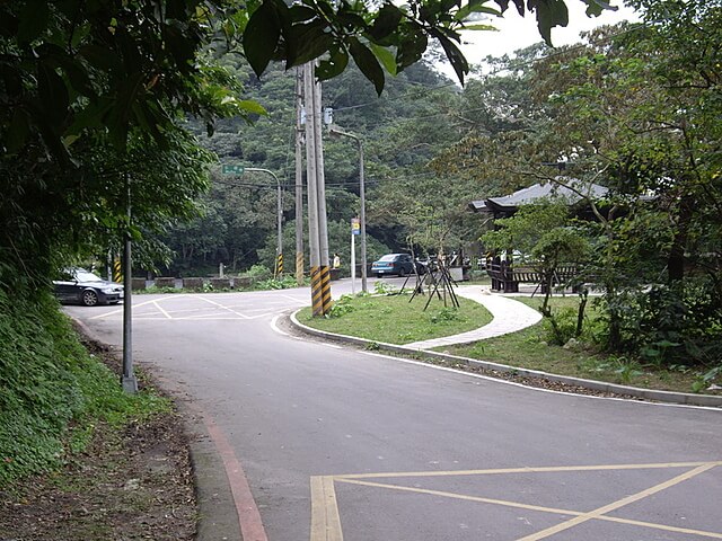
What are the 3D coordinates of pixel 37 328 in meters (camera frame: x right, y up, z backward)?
(-3.75, -0.67, -8.45)

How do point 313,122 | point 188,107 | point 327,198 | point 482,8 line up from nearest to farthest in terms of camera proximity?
point 482,8
point 188,107
point 313,122
point 327,198

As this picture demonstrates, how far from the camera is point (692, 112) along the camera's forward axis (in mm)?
10945

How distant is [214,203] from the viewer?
160ft

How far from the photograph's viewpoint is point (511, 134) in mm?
16719

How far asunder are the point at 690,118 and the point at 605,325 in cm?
432

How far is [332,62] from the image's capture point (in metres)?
2.58

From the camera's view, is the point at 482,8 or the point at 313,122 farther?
the point at 313,122

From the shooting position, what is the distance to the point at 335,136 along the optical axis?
27141 mm

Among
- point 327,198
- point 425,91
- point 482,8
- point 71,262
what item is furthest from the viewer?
point 327,198

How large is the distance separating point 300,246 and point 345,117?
1325cm

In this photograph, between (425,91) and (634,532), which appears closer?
(634,532)

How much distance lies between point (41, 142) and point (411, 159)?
4451cm

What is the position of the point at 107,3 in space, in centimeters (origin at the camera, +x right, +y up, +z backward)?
(-103, 108, -296)

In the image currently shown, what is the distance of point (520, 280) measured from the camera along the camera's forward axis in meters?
28.7

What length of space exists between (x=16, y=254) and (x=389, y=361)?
25.5 ft

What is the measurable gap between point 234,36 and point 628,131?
901cm

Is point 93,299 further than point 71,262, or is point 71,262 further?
point 93,299

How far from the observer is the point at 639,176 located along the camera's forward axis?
12930mm

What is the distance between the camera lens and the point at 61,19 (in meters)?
3.58

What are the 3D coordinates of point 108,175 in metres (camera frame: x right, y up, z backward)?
(-3.02, 1.14, -8.72)

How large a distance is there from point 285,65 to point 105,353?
507 inches

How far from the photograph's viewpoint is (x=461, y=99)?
136ft
